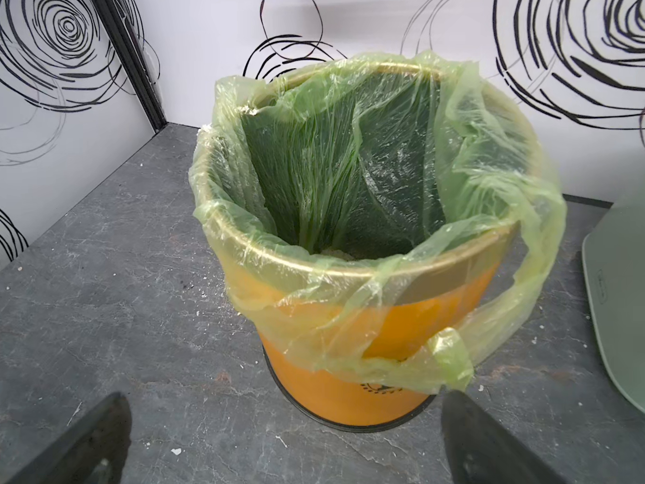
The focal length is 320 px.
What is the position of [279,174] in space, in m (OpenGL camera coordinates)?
(-0.047, 0.066, -0.326)

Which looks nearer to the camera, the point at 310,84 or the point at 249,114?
the point at 249,114

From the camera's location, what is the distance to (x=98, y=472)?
3.02 inches

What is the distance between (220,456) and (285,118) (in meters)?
0.332

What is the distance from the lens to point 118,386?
0.389 meters

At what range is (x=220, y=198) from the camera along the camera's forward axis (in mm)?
192

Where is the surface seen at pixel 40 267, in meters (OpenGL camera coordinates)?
(-0.497, -0.042, -0.512)

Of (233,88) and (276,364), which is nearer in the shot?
(233,88)

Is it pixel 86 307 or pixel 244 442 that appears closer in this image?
pixel 244 442

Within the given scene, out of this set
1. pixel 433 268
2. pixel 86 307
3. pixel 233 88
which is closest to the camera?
pixel 433 268

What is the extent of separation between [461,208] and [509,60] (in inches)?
16.02

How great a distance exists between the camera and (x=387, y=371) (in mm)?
204

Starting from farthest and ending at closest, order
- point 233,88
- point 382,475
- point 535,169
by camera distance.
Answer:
point 382,475
point 233,88
point 535,169

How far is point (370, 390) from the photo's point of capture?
27.2 centimetres

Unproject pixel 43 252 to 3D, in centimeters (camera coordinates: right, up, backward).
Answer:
(-51.2, -1.9, -53.3)

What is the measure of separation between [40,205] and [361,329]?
761mm

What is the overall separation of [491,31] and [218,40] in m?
0.486

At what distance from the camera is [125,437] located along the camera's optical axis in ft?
0.293

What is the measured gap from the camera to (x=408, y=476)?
1.092 ft

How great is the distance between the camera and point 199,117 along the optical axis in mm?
781

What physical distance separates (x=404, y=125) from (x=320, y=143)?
0.270 feet

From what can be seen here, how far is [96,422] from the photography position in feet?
0.246

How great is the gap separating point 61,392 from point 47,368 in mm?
47
